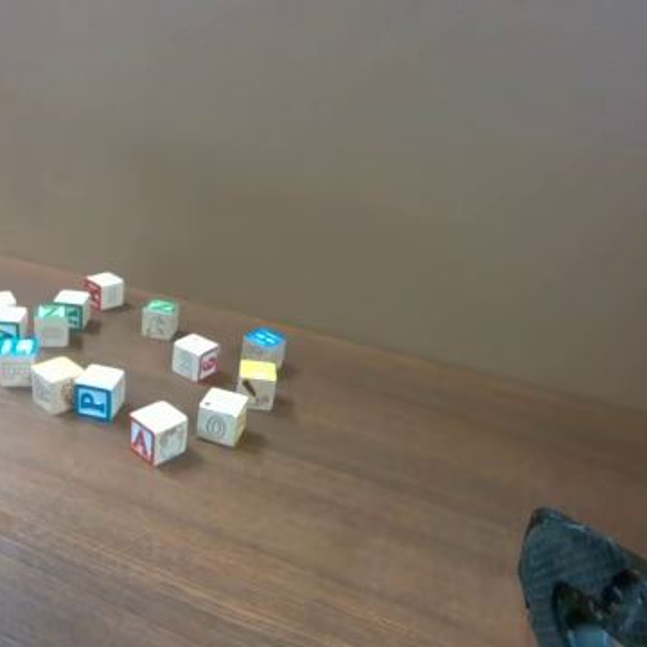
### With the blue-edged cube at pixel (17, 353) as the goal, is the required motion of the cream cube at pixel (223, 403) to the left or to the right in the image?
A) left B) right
A

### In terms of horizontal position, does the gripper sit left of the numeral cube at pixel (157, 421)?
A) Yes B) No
B

